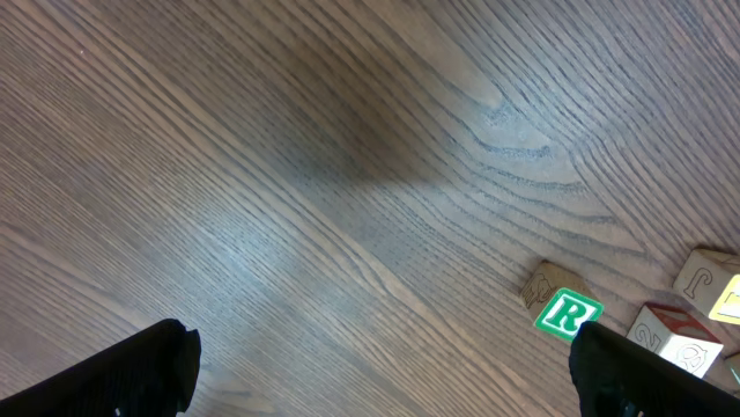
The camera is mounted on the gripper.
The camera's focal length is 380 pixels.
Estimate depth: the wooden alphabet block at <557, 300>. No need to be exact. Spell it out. twenty-one centimetres
